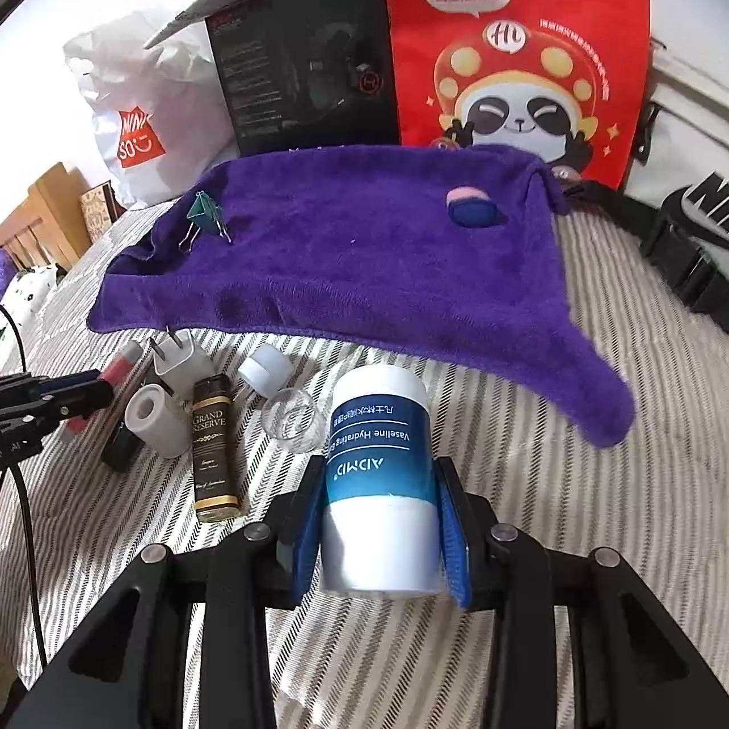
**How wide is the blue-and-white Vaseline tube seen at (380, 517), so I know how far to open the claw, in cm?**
approximately 3.1 centimetres

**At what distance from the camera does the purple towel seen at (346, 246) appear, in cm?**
approximately 23.7 centimetres

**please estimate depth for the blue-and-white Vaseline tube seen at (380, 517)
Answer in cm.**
approximately 8.5 centimetres

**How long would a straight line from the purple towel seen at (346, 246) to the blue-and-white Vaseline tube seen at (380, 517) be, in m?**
approximately 0.201 metres

